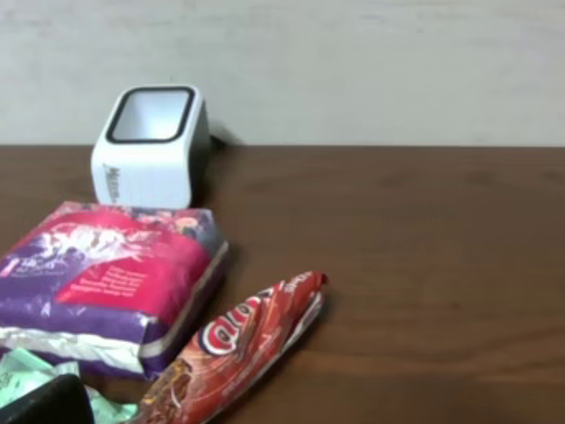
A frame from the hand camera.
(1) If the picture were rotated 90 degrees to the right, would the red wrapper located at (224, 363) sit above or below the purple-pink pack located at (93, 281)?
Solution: below
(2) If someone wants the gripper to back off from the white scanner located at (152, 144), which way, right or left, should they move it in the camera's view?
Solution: right
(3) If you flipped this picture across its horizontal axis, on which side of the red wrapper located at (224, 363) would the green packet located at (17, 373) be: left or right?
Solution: left
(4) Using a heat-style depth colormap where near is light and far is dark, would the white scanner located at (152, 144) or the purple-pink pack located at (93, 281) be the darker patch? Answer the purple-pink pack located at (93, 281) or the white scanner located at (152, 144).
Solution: the white scanner
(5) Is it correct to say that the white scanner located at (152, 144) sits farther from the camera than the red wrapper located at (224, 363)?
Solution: yes
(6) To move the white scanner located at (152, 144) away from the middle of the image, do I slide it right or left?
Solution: left
